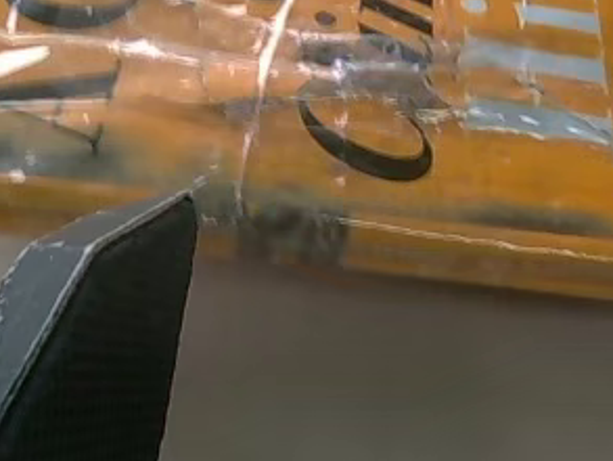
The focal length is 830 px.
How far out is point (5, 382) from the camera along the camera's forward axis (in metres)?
0.065

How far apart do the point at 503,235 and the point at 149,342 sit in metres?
0.088

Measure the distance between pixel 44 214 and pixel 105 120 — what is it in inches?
0.82

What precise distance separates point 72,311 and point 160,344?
19mm

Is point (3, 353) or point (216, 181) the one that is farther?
point (216, 181)

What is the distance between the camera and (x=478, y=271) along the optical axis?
16.0cm

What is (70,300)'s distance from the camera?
0.071 metres

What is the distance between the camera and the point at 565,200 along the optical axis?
0.529 ft

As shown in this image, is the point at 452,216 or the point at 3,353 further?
the point at 452,216

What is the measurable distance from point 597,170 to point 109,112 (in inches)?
3.85

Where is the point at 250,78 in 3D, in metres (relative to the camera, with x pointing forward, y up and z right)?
(0.169, 0.031, -0.011)

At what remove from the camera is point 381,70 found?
17.4 cm

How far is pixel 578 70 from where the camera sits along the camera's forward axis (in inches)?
7.12

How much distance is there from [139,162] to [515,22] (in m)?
0.093

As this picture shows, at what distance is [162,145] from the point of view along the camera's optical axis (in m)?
0.158

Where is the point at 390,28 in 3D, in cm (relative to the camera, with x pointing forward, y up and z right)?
(18.1, 4.5, 1.9)

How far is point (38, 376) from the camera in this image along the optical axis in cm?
6.6

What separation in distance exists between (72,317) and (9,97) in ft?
0.328

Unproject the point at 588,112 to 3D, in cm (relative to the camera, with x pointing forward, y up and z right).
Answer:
(17.4, 2.6, 6.2)

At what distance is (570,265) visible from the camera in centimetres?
15.6
